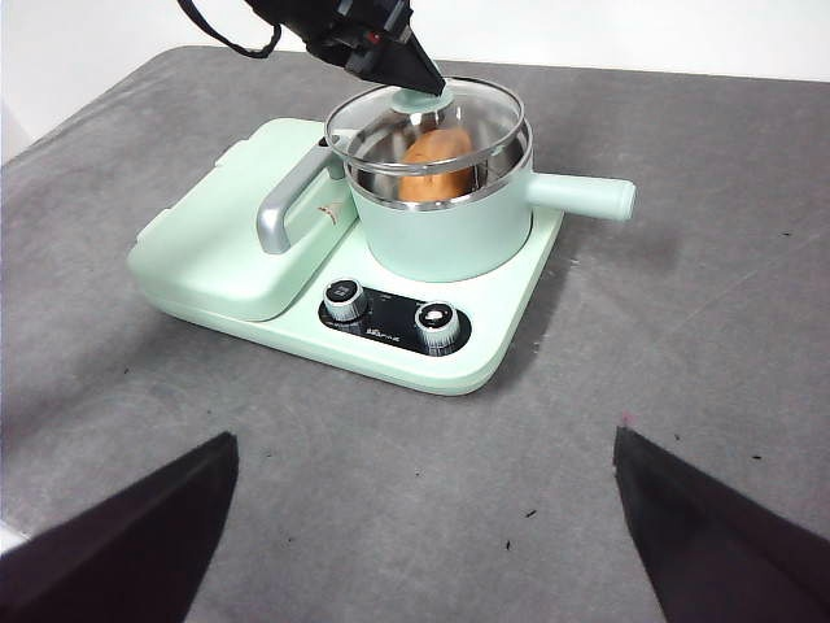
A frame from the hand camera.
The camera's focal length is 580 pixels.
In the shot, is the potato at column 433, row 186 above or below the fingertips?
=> Above.
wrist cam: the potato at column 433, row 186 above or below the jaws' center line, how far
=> Up by 0.1 centimetres.
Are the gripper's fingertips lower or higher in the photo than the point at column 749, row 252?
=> Lower.
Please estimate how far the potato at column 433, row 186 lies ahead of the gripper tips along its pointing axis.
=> Approx. 33.1 centimetres.
